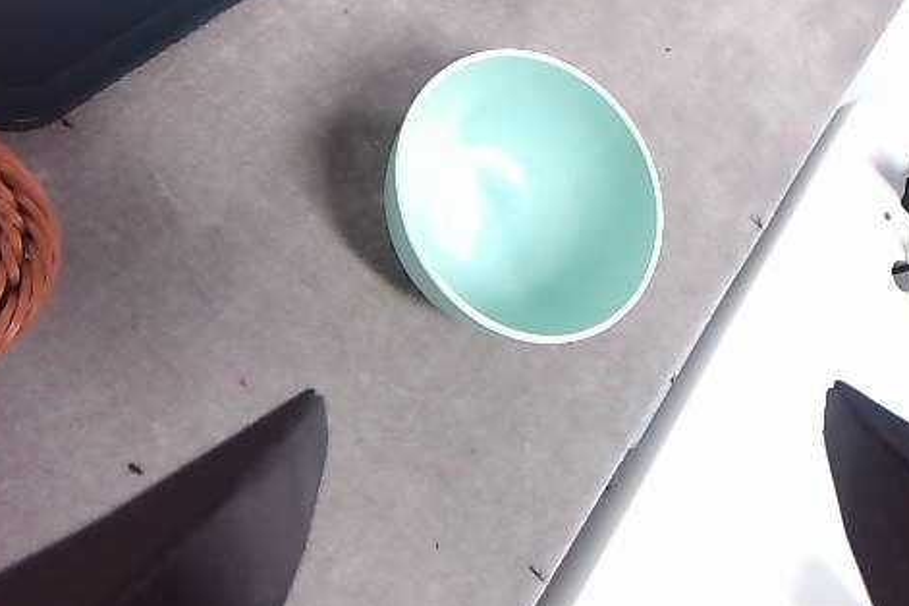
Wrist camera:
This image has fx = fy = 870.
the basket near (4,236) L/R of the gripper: left
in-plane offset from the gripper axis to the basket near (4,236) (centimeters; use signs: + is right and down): (-15.8, 2.3)
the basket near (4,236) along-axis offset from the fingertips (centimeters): 11.7
